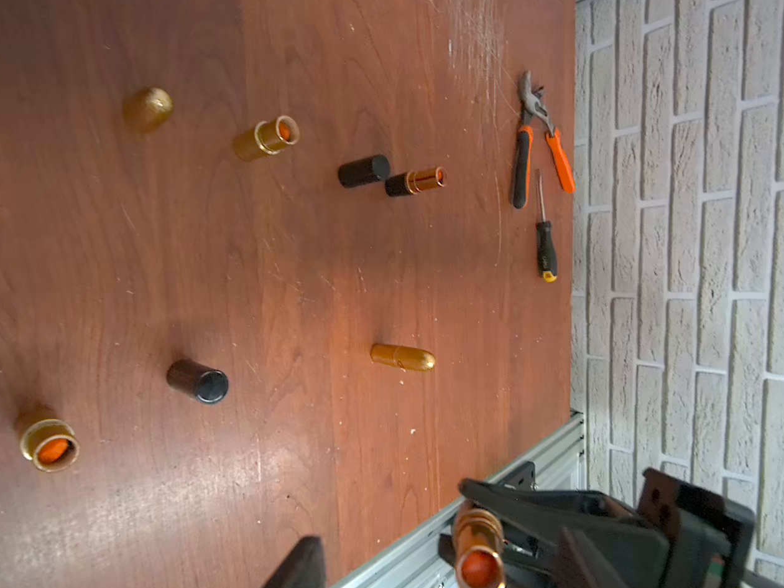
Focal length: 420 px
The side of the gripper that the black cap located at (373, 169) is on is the left.
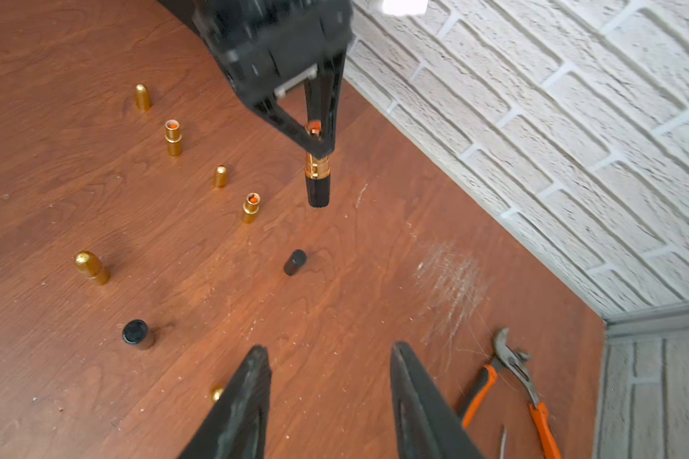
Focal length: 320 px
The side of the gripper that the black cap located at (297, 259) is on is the left.
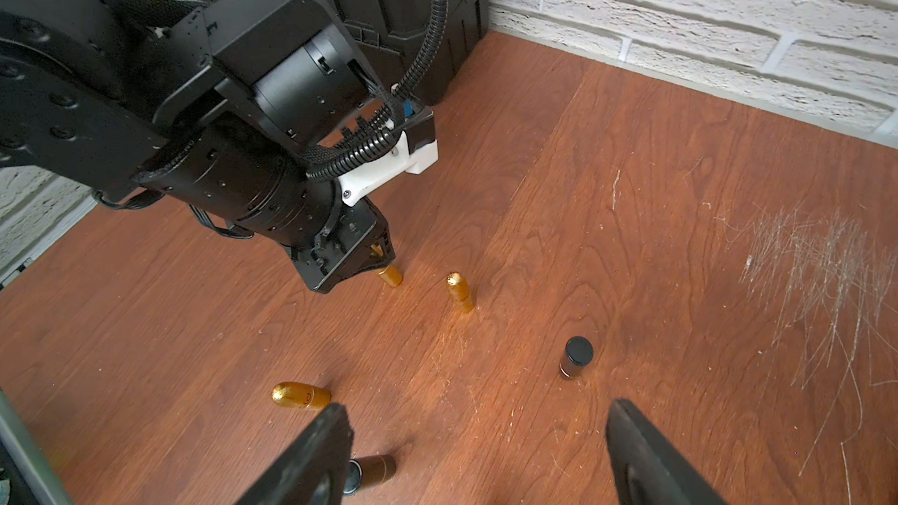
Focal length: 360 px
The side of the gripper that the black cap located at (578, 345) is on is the right.
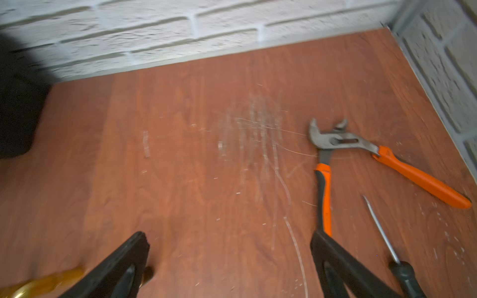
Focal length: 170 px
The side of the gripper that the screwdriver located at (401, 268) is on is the right.
